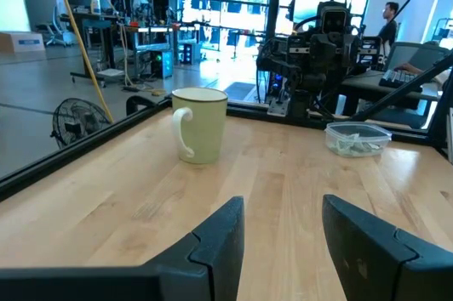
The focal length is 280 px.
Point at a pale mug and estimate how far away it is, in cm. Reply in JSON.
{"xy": [199, 103], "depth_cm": 43.4}
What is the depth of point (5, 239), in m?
0.290
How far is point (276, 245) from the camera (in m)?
0.327
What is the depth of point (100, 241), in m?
0.302
